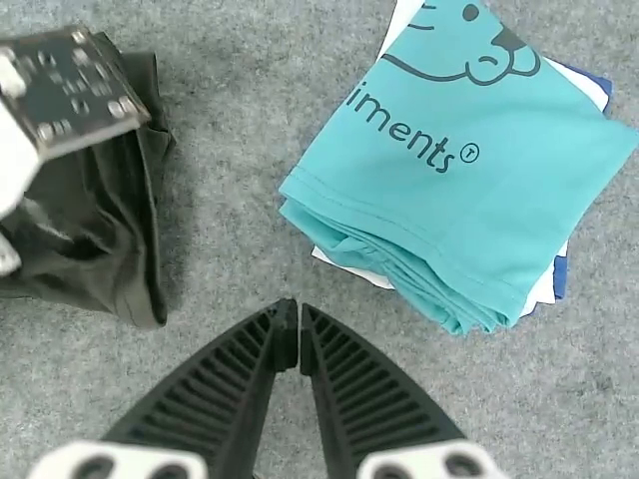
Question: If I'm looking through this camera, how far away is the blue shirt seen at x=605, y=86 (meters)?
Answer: 0.292

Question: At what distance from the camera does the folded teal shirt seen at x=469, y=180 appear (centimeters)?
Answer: 25.4

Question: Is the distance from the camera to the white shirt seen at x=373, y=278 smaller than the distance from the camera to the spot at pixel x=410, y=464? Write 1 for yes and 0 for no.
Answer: 0

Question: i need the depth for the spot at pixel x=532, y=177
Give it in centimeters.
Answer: 25.7

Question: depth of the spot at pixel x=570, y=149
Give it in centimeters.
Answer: 25.8

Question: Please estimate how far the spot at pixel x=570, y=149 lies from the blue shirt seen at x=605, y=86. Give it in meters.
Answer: 0.072

